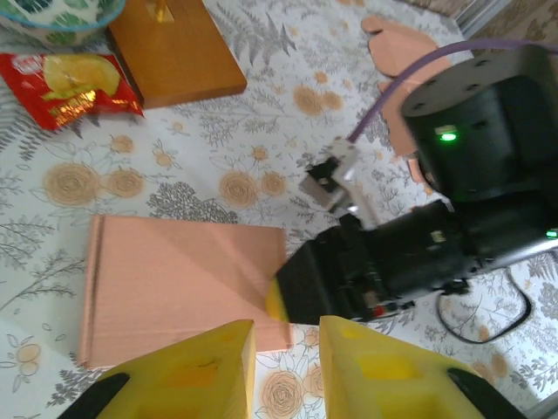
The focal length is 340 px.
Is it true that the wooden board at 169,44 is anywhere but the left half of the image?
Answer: no
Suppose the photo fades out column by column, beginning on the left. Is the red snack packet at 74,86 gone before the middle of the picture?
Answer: yes
